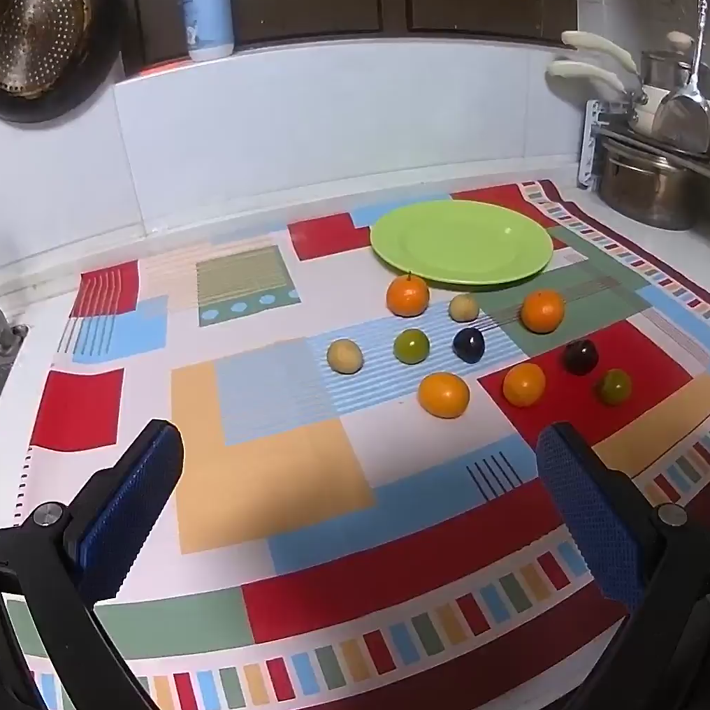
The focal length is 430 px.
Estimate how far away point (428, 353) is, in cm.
34.7
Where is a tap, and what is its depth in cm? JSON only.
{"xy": [1, 336], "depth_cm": 39.0}
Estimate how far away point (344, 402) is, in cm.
31.7
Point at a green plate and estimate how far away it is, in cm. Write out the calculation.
Position in the image: (455, 242)
Edge pixels: (370, 236), (551, 249)
Apparent span = sqrt((551 - 370)**2 + (249 - 236)**2) = 181 px
Physical span ~ 21.5 cm
Distance = focal length * physical span / apparent span = 430 * 21.5 / 181 = 51.1 cm
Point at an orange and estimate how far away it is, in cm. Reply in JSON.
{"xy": [541, 311], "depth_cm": 35.3}
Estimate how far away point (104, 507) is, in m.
0.067
